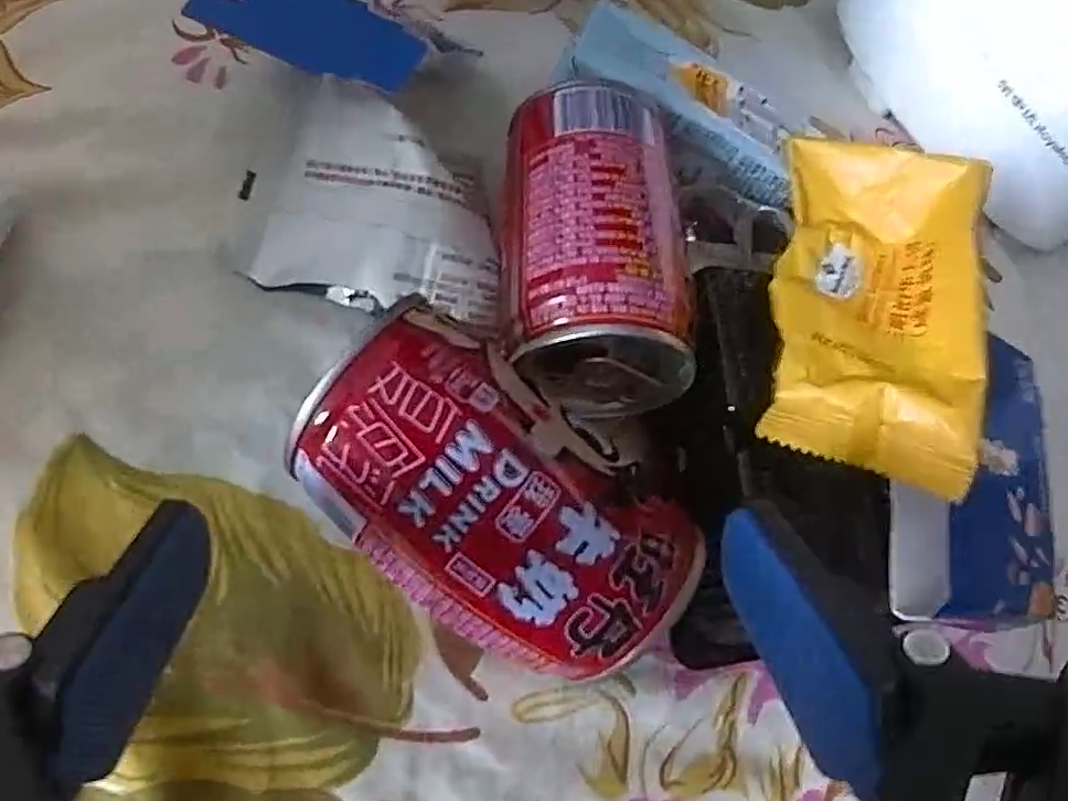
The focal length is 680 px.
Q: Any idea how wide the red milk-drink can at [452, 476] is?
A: approx. 4.8 centimeters
